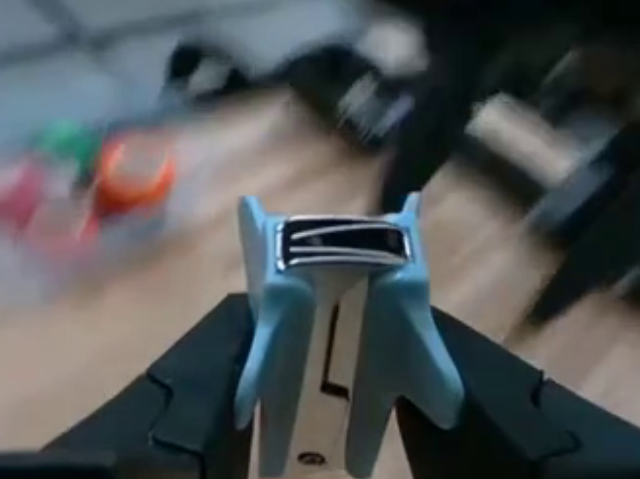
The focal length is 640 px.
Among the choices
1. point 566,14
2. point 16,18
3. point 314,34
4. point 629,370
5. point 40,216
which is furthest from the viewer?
point 314,34

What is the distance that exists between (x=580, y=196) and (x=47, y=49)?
1.913 metres

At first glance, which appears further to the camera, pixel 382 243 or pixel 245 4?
pixel 245 4

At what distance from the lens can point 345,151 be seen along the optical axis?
0.704 m

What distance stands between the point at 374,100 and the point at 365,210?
14.0 cm

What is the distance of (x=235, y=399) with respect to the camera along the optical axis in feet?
0.257

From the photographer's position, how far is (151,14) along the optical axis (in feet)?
8.021

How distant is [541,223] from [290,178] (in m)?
0.276

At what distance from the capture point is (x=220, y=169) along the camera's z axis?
616 millimetres

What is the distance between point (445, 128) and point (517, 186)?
58.8cm

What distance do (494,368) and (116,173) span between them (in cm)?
45.3

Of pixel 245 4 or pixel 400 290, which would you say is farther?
pixel 245 4

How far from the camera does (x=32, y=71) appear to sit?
77.39 inches

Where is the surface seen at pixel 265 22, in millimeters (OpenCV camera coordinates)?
(-239, -937, 2697)

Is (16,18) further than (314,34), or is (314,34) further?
(314,34)

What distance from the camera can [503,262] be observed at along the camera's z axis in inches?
25.90

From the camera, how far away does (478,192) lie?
0.732 metres

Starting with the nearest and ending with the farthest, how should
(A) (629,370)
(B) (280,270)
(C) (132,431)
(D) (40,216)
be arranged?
(C) (132,431) → (B) (280,270) → (D) (40,216) → (A) (629,370)

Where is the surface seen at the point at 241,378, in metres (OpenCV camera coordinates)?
(-0.010, 0.017, 0.080)

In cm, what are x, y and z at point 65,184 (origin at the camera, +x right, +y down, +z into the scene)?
(-20.3, -4.4, 48.8)

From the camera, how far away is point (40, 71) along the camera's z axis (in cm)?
197.7

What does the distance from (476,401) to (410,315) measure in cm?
1.7

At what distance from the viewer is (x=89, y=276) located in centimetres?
47.9
